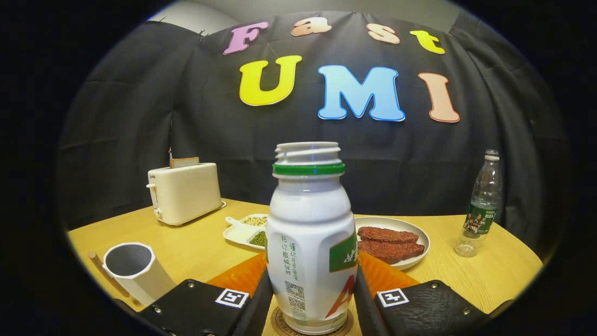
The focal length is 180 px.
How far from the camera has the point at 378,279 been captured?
0.259 feet

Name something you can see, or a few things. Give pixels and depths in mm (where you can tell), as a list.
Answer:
- white cup [131, 269]
- orange mat [241, 277]: 89 mm

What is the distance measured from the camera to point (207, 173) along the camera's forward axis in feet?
1.74

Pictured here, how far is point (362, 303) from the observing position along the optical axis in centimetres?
6.5

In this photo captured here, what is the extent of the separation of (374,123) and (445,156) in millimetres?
326

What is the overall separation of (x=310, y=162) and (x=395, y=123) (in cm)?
64.0

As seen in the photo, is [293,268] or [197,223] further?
[197,223]

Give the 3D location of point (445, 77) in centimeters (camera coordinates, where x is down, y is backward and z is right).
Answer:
(-50.7, -48.8, 64.6)

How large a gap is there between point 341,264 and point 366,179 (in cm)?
58.6

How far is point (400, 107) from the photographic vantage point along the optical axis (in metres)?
0.57

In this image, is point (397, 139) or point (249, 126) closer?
point (397, 139)

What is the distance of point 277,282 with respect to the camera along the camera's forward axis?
0.293ft

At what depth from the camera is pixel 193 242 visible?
0.30m

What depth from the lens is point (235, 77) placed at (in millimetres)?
794

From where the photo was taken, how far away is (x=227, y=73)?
81.3cm

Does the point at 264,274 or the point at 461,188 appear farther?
the point at 461,188

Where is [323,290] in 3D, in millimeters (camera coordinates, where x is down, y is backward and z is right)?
(81, -78, 13)

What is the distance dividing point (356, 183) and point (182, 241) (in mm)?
593
